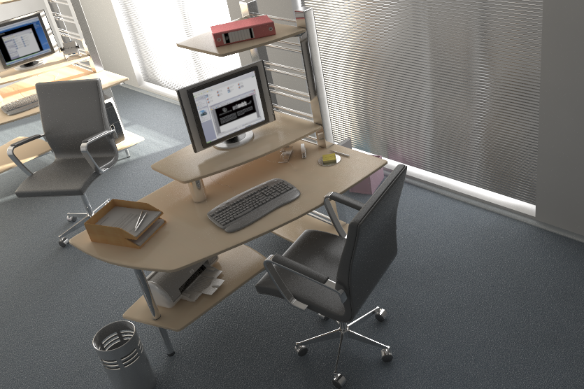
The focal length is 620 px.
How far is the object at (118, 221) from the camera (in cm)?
316.1
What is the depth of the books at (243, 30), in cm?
335.5
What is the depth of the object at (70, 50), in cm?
531.3
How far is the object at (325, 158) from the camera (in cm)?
358.2
